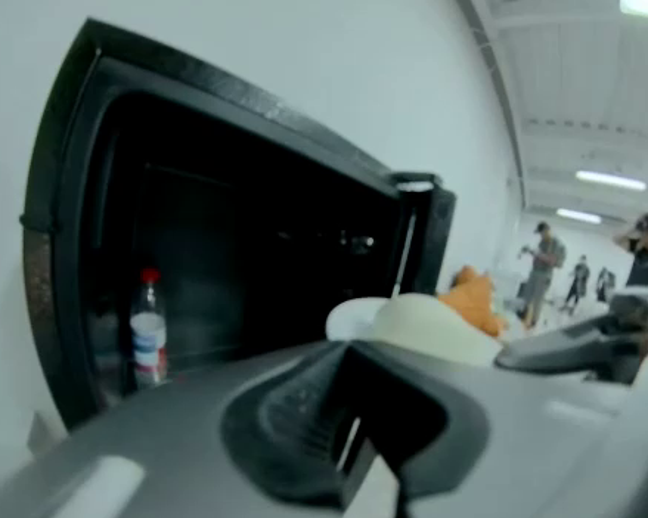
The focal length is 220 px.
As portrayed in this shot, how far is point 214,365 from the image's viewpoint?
477 mm

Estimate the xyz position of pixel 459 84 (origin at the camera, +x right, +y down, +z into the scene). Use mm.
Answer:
(838, -1079, 983)

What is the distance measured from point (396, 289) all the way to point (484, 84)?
87.20 inches

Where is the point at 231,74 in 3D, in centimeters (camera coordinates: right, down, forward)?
(-5.9, -10.9, 10.3)

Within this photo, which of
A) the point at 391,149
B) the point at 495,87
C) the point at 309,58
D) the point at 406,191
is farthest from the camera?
the point at 495,87

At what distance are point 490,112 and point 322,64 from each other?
206.1 centimetres

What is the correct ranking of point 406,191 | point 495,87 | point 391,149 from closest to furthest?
1. point 406,191
2. point 391,149
3. point 495,87

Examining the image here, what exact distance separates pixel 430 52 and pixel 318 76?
776 mm

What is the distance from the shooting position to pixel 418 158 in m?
0.861

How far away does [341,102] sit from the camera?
0.546 m

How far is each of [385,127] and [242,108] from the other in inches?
28.75

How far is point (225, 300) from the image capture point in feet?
1.539

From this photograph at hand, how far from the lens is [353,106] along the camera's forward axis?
1.889 ft

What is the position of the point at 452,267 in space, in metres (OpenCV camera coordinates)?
(0.940, 0.083, 1.487)

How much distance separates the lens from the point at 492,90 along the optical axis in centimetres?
142.9

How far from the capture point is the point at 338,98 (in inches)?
21.10

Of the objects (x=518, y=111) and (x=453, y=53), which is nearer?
(x=453, y=53)

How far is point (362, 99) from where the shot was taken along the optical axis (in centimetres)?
58.6

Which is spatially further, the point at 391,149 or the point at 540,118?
the point at 540,118

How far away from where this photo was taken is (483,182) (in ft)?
5.328

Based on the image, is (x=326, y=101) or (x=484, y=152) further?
(x=484, y=152)

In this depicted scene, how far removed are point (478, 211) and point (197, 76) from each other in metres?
2.172

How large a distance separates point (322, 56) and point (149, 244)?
613 mm
